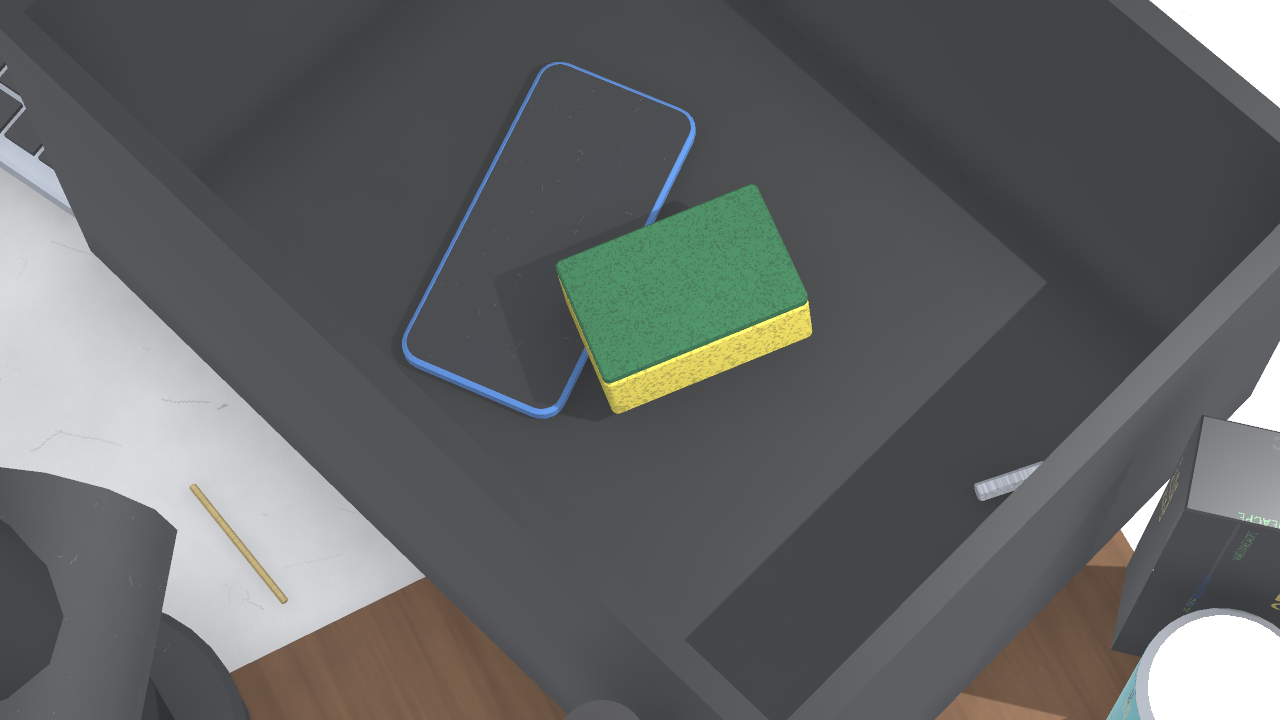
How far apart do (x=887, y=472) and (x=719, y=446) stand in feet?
0.233

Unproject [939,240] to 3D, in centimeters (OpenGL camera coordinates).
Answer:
(12.9, 5.1, -128.1)

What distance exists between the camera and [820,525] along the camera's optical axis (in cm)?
123.5

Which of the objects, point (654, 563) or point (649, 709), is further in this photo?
point (654, 563)

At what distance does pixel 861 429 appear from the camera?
4.103 feet

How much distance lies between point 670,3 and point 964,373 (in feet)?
0.706

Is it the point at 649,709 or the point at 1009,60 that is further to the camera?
the point at 1009,60

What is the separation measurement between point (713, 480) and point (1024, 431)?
0.435 ft

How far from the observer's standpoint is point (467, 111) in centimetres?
130.5

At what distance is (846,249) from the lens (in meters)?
1.280

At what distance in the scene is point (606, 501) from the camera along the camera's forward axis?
1240 millimetres

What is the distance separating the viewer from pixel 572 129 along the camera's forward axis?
4.240ft

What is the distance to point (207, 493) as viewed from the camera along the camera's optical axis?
1.248 meters

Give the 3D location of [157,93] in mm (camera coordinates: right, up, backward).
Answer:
(-195, 108, -1206)

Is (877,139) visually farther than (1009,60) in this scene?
Yes

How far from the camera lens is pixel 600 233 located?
1.275m

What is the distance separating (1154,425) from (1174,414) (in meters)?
0.025

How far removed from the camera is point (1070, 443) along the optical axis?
101.8cm

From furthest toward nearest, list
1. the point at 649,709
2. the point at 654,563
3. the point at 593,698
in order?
the point at 654,563 → the point at 593,698 → the point at 649,709

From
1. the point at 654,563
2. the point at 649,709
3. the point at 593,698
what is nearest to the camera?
the point at 649,709

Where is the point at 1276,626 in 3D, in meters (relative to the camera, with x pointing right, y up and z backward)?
(0.244, -0.102, -1.140)

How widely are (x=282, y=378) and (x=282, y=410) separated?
55 mm

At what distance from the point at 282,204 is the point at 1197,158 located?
0.403m
